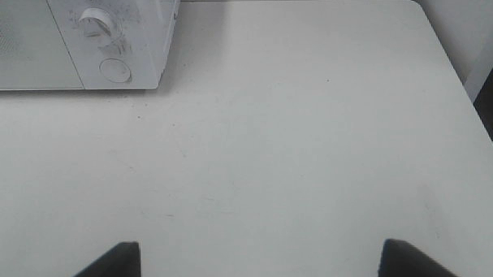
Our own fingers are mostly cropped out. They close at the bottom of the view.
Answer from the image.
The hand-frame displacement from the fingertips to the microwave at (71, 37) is 20 cm to the left, 4 cm up and 38 cm forward.
